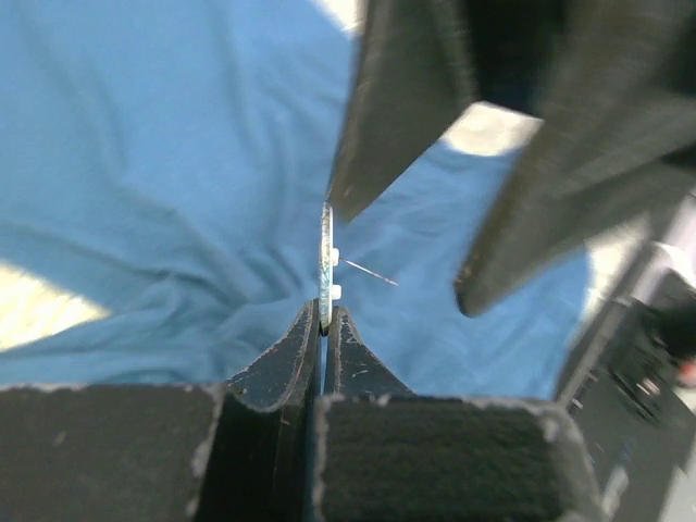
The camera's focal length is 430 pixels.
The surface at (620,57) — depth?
It's about 8.3 cm away.
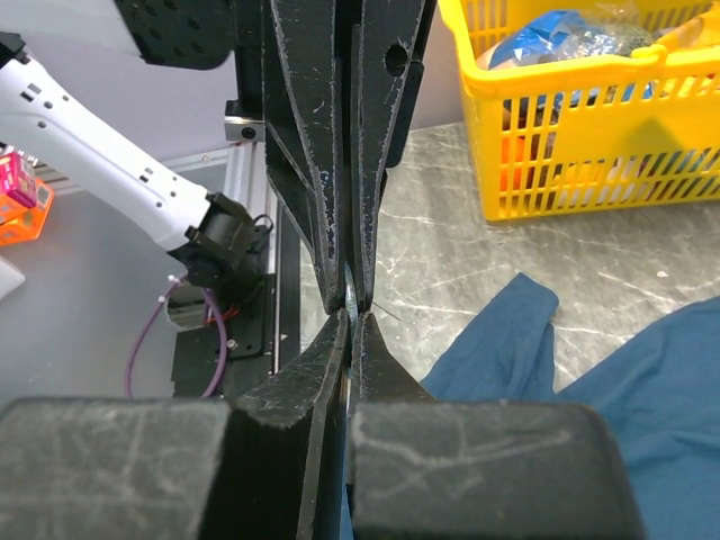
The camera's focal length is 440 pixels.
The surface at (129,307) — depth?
It's about 60.0 cm away.
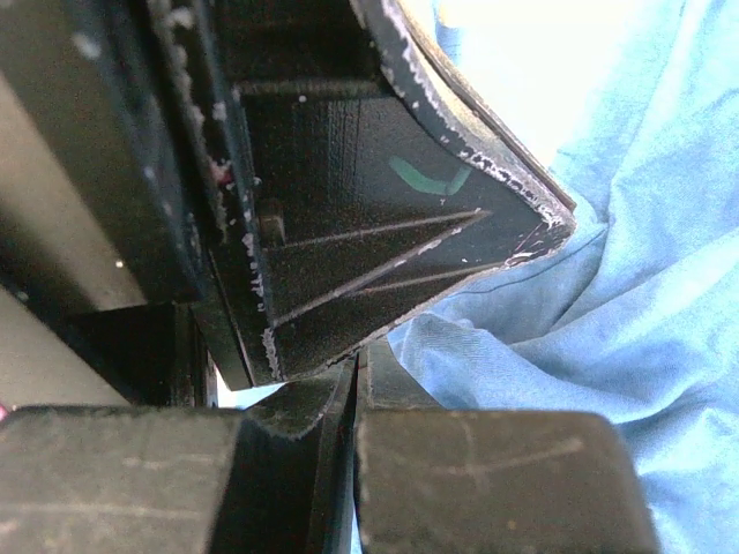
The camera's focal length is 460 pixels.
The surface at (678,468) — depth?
It's about 19.6 cm away.
